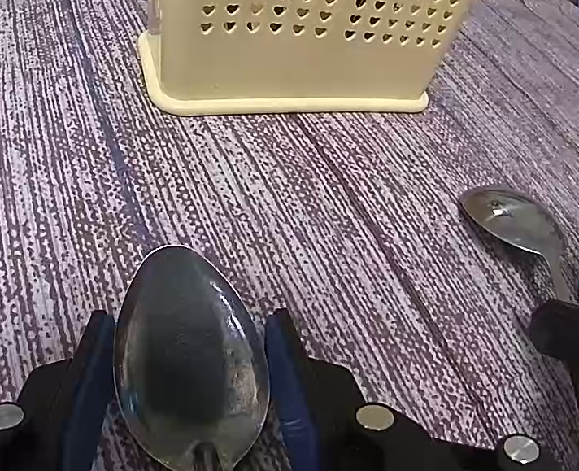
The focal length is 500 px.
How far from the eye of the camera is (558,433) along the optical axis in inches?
5.57

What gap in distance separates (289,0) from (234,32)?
23mm

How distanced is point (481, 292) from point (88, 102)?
0.534 ft

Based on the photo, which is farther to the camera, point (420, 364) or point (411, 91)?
point (411, 91)

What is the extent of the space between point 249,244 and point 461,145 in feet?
0.401

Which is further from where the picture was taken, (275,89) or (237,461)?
(275,89)

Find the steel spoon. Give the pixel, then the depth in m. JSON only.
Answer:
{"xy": [191, 384], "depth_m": 0.104}

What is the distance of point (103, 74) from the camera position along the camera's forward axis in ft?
0.621

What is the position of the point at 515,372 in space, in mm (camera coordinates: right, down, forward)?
(77, 46, 152)

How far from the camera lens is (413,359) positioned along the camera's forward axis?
0.146 meters

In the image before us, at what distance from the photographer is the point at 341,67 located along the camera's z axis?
0.194 m

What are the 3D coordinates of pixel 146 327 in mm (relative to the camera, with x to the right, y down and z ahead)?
(-31, 21, 107)

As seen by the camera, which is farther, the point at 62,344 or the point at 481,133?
the point at 481,133

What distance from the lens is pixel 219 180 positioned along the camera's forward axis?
0.553 feet

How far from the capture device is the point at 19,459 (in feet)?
0.213

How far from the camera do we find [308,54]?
0.602ft

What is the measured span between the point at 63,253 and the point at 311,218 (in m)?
0.081

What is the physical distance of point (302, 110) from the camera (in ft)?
0.664
